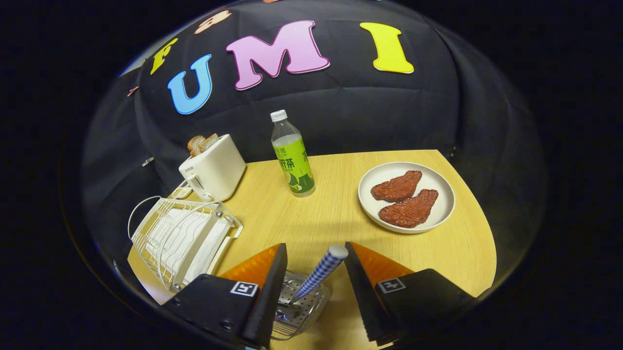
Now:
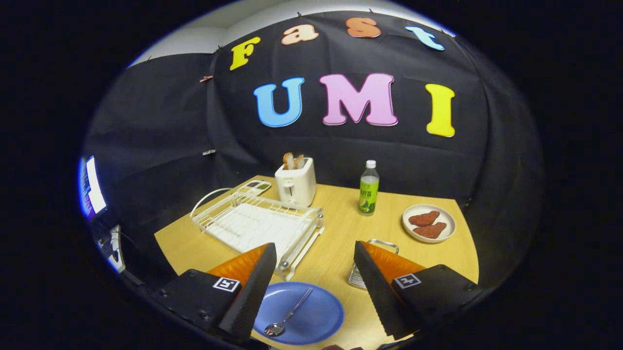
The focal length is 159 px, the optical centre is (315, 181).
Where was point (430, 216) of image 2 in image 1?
[407, 181]
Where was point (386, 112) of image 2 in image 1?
[312, 56]
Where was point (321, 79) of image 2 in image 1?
[228, 48]
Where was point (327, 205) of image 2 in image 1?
[253, 191]
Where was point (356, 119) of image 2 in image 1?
[274, 73]
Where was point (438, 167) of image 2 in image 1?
[402, 113]
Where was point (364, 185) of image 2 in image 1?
[278, 151]
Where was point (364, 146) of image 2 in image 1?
[294, 101]
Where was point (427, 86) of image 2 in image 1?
[362, 25]
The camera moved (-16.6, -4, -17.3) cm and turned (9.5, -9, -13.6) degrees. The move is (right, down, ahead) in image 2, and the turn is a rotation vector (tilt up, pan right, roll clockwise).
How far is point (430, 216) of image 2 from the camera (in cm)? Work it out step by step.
Same point in image 1: (407, 181)
Lens distortion: too large to triangulate
Depth ~ 43.0 cm
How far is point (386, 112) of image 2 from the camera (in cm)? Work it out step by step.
Same point in image 1: (312, 56)
Lens distortion: too large to triangulate
Depth ~ 59.7 cm
